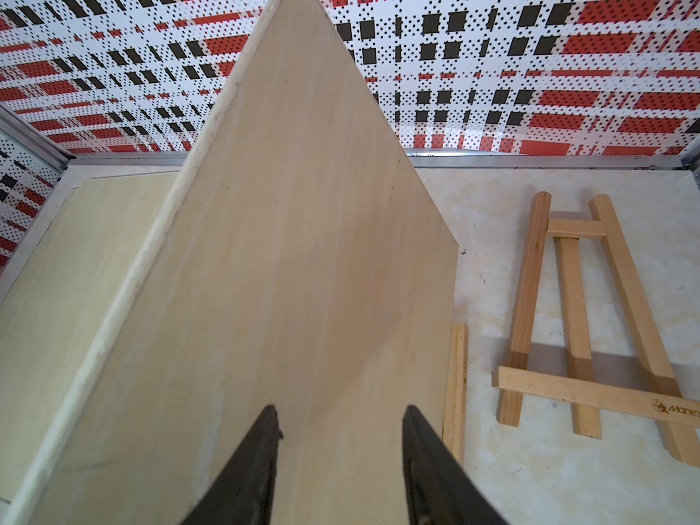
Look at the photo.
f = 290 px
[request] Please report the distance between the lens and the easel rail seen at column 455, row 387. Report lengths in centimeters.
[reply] 31.0cm
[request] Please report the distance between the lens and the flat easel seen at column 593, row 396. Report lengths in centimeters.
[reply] 29.6cm
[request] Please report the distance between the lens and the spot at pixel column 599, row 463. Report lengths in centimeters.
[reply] 31.3cm
